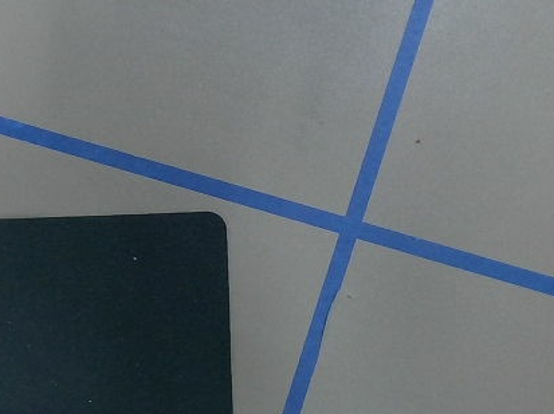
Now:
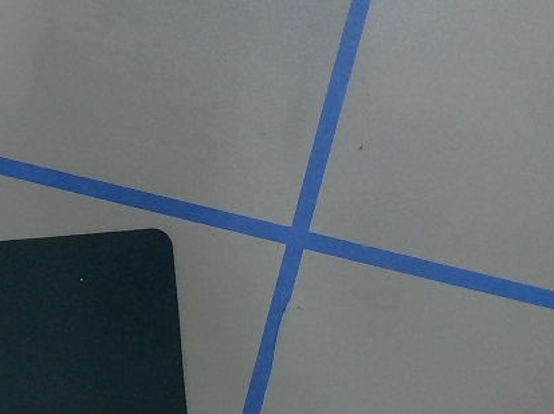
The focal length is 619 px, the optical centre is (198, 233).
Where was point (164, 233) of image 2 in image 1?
[218, 217]
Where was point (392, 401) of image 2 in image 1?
[437, 394]
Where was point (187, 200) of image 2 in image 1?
[243, 185]
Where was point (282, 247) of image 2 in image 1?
[335, 236]
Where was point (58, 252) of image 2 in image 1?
[113, 231]
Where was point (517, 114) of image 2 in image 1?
out of view
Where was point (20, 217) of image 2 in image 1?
[78, 195]
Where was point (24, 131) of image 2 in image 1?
[87, 111]
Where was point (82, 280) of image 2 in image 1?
[135, 260]
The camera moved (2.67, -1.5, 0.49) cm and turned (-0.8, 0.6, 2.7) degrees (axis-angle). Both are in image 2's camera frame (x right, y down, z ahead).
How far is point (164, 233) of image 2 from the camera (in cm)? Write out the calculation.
In image 1: (218, 217)
Lens distortion: small
Corrected for the turn = (218, 217) rotated by (0.8, -0.6, -2.7) degrees = (211, 208)
Parallax in x = 211 − 164 = 47 px
Pixels from centre = 211 − 198 = 13 px
Depth = (focal length × move right − pixels from centre × move ahead) / parallax = (619 × 2.67 − 13 × 0.49) / 47 = (1652.73 − 6.37) / 47 = 1646.36 / 47 = 35.0 cm
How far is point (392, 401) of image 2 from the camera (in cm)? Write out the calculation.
In image 1: (437, 394)
Lens distortion: small
Corrected for the turn = (437, 394) rotated by (0.8, -0.6, -2.7) degrees = (436, 373)
Parallax in x = 436 − 392 = 44 px
Pixels from centre = 436 − 198 = 238 px
Depth = (focal length × move right − pixels from centre × move ahead) / parallax = (619 × 2.67 − 238 × 0.49) / 44 = (1652.73 − 116.62) / 44 = 1536.11 / 44 = 34.9 cm
